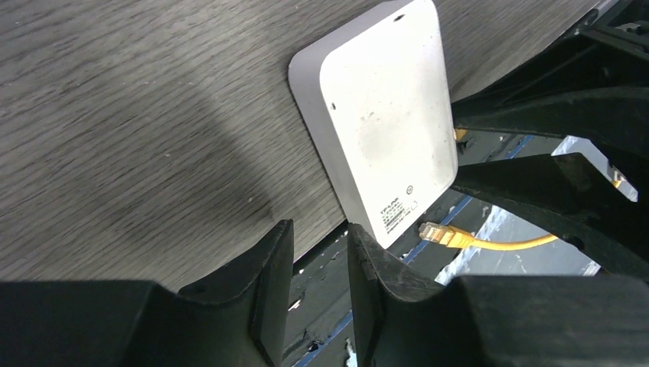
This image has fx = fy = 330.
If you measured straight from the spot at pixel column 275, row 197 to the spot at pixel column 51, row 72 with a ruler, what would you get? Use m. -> 0.089 metres or so.
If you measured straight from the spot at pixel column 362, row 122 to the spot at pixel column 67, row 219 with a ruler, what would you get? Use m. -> 0.110 metres or so.
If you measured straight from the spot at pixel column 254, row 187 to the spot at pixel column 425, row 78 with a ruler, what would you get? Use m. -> 0.091 metres or so.
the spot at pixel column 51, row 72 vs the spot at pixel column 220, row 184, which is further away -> It's the spot at pixel column 220, row 184.
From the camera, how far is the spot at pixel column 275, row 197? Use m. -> Around 0.151 metres.
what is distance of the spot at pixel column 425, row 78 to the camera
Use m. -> Close to 0.150 metres.
